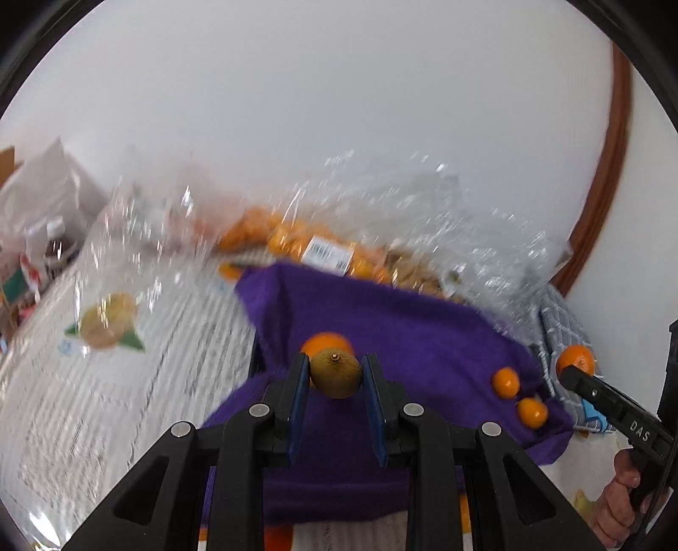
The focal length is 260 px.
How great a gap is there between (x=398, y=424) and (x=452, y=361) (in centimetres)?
21.8

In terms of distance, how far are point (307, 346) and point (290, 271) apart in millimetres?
95

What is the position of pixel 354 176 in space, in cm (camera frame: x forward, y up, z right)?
(33.2, 16.1, 2.6)

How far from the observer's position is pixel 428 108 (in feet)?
1.04

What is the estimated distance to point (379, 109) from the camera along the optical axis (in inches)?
12.45

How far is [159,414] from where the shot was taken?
13.1 centimetres

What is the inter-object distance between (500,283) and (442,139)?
25.0 centimetres

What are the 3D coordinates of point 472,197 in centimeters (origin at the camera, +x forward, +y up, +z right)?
(41.5, 18.1, 25.7)

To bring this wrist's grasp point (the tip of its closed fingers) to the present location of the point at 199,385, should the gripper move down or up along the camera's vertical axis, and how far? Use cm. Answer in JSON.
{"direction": "down", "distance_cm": 3.1}

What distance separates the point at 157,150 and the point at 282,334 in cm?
37.6

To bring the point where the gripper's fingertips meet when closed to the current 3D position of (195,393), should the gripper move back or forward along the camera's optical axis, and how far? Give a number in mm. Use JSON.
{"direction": "forward", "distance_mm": 25}

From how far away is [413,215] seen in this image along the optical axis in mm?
364

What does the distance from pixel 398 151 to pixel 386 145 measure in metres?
0.02

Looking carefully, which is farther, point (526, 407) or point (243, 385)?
point (526, 407)

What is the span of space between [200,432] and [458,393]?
23.7cm

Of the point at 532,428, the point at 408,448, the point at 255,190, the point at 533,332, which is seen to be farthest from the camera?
the point at 255,190

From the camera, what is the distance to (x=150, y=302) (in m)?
0.19

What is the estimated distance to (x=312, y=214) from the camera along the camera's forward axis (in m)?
0.33

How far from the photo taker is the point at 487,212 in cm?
30.6

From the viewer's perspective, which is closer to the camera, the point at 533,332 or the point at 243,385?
the point at 243,385

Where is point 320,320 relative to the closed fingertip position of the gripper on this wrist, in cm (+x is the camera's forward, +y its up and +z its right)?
(12.2, 0.9, -1.4)

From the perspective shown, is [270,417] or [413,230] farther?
[413,230]

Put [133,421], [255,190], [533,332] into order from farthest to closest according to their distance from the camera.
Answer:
1. [255,190]
2. [533,332]
3. [133,421]

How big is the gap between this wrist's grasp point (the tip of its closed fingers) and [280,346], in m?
0.08

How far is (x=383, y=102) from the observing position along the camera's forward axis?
310mm

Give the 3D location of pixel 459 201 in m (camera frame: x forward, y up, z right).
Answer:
(0.368, 0.150, 0.202)

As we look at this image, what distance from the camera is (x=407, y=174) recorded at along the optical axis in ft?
1.12
